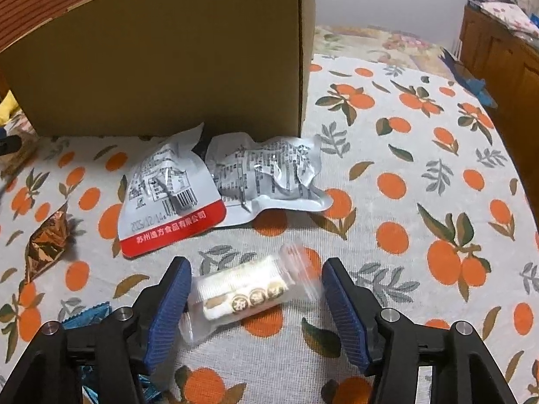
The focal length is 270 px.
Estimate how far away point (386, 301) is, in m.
0.113
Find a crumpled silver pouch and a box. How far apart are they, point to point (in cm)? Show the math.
Crumpled silver pouch: pixel (267, 179), depth ≈ 14.5 cm
Box: pixel (176, 57), depth ≈ 14.0 cm
Offset across the image ≈ 9.1 cm
Depth offset = 14.5 - 14.0 = 0.5 cm
Distance = √(offset across the image² + depth offset²) = √(9.1² + 0.5²) = 9.1 cm
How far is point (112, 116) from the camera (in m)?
0.194
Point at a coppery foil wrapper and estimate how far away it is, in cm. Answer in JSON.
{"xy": [46, 244], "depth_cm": 13.2}
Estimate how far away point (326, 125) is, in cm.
19.6
